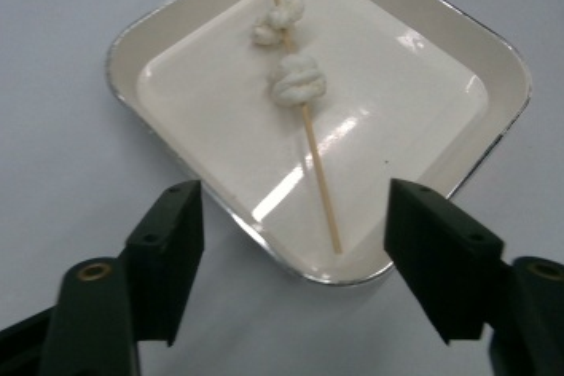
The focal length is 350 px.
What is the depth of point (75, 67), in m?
0.170
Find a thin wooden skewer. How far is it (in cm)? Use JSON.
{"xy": [289, 45], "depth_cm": 17.4}
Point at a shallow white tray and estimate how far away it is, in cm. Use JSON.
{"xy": [421, 105], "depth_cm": 16.6}
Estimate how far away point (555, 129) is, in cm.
16.7
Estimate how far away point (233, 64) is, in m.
0.171
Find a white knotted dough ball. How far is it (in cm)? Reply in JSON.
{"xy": [297, 77], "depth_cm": 15.8}
